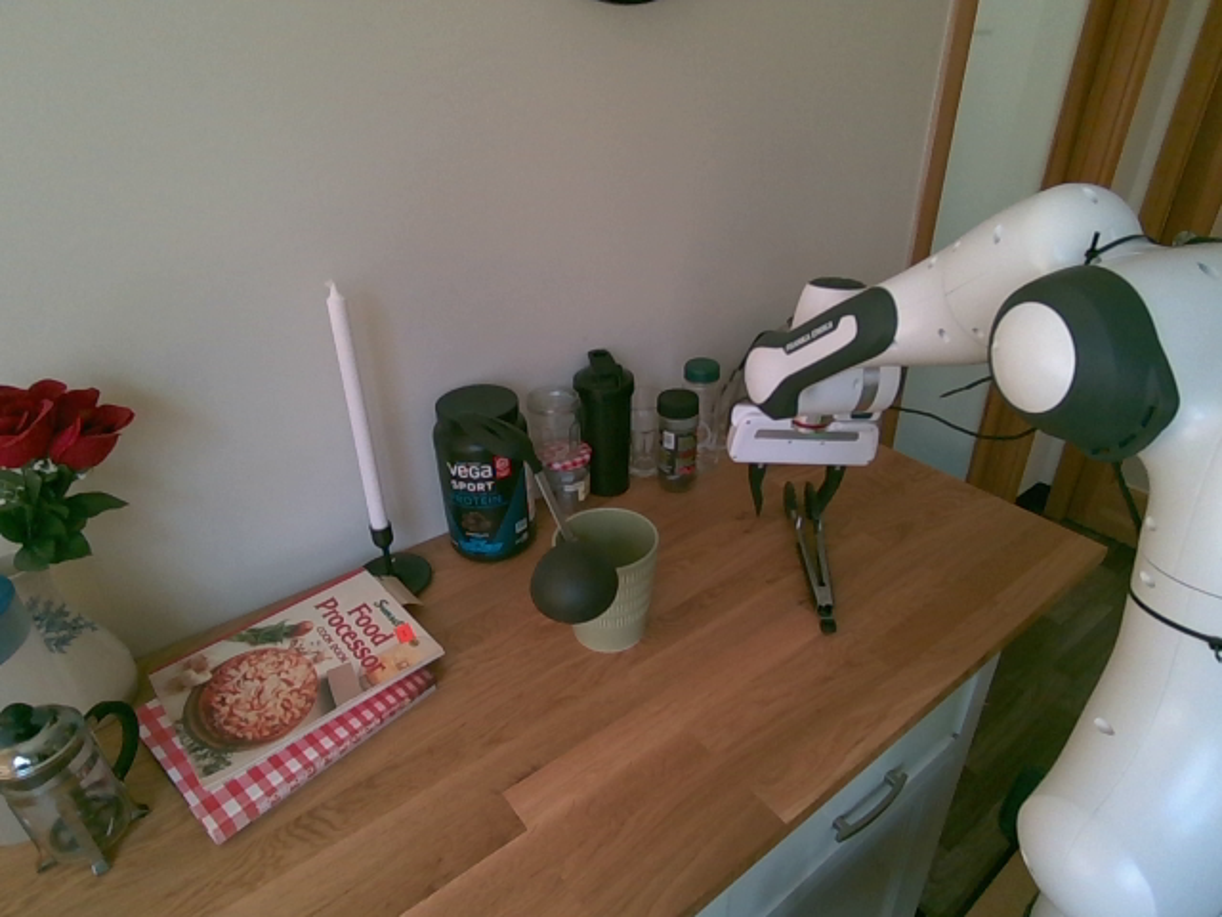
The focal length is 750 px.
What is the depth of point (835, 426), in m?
0.985
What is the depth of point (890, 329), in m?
0.654
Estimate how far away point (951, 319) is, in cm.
61.0
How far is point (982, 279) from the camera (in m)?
0.561
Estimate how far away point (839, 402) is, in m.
0.829
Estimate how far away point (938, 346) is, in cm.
63.7
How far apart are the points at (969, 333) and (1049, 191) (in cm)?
11.4
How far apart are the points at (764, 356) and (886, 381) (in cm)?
13.8
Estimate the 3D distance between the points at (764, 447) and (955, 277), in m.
0.443
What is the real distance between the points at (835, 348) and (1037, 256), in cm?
20.9
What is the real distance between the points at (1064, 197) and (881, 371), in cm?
31.7
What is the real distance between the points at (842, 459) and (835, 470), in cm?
2.5
